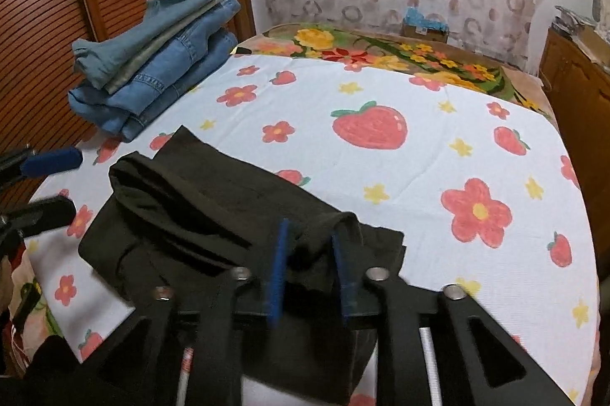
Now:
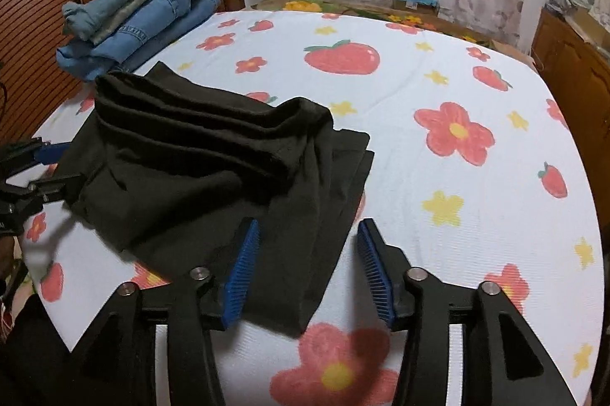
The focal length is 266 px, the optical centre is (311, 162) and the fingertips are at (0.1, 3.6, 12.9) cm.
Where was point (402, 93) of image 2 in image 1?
[429, 171]
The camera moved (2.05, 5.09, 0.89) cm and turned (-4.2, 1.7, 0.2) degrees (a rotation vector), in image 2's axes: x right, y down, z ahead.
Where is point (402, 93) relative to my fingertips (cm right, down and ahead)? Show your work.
In image 1: (429, 171)
Lens distortion: too large to triangulate
Estimated depth ≈ 21.4 cm
Right of the camera ≈ 7.8 cm
Down from the camera ≈ -6.0 cm
Offset = (right, down, depth) − fingertips = (7.8, -6.0, 21.4) − (0.1, 3.6, 12.9) = (7.7, -9.6, 8.5) cm
Between the fingers? no
